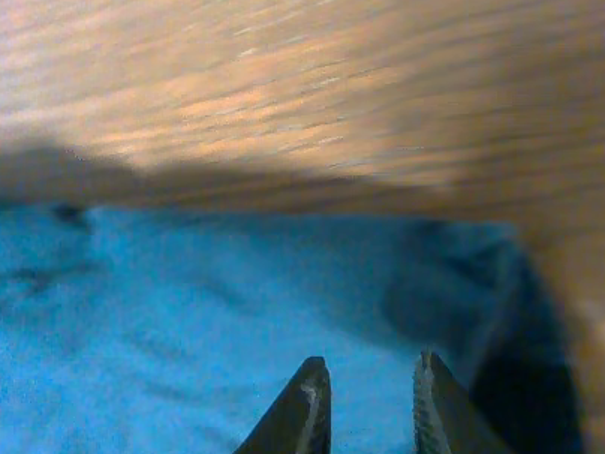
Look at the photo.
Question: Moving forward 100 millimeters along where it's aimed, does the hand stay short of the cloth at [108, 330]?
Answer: no

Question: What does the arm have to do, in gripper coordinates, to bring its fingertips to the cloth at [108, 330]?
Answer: 95 millimeters to the left; 40 millimeters down; 70 millimeters forward

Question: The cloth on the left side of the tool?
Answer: yes

